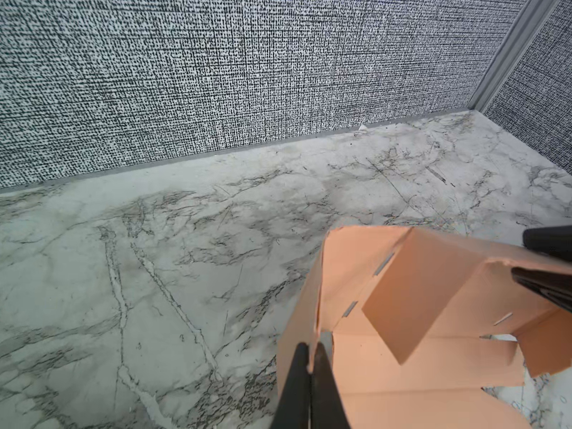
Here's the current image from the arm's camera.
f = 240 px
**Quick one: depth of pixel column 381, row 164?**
0.391 m

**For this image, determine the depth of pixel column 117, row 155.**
0.372 m

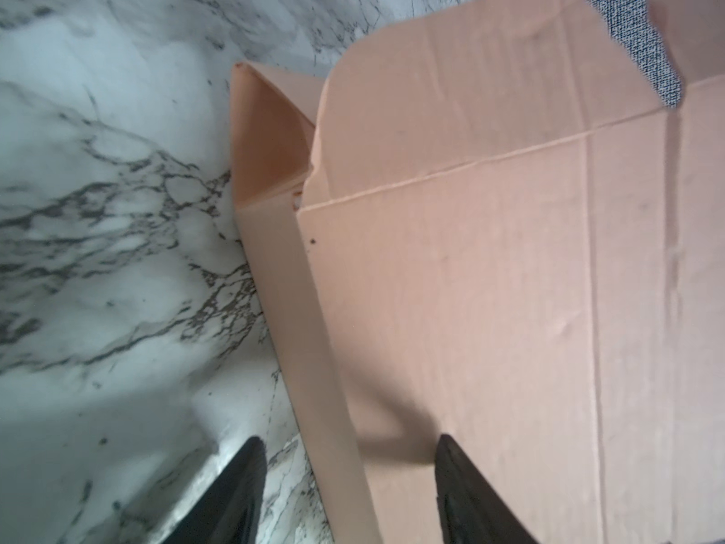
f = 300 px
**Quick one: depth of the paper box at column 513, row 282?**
0.085 m

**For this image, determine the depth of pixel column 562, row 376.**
0.093 m

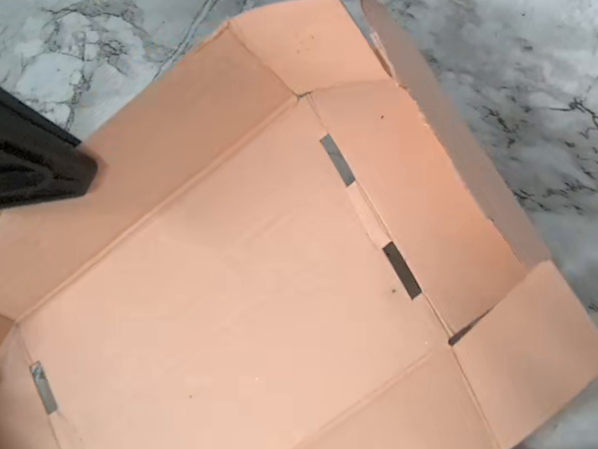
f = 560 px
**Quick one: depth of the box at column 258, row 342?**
0.228 m

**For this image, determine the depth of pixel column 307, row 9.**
0.197 m

